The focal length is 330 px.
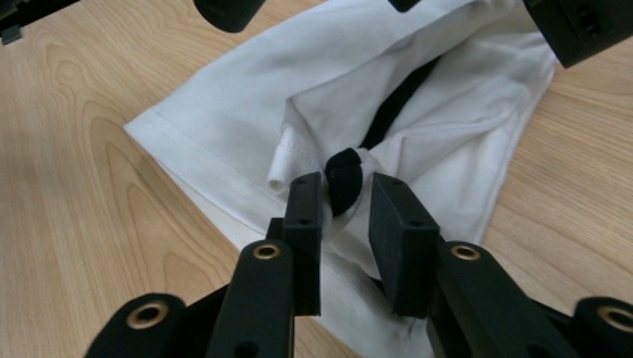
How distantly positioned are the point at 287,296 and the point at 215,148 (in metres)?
0.147

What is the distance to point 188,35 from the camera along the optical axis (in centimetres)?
29.1

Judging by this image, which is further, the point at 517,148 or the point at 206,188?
the point at 206,188

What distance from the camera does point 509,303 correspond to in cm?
5.4

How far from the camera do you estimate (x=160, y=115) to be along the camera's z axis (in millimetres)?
218

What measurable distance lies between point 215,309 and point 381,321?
0.175 feet

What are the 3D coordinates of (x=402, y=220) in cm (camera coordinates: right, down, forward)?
(2.0, 1.0, 7.5)

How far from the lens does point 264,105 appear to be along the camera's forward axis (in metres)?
0.200

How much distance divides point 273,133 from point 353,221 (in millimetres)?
82

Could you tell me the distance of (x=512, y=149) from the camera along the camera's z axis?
150 mm

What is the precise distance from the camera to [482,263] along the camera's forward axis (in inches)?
2.56

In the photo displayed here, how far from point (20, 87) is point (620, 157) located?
43.7 centimetres

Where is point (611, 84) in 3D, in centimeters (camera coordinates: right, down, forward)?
(15.0, -4.8, 16.4)

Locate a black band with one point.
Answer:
[391,112]

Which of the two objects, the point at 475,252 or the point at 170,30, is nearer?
the point at 475,252

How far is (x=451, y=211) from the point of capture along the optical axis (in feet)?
0.409

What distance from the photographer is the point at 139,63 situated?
27.6 cm
